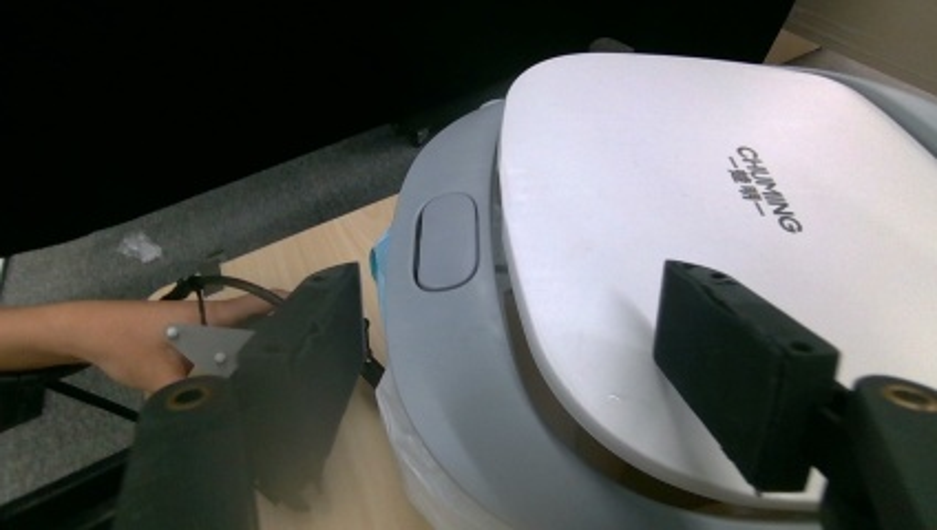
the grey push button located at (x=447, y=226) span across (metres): 0.020
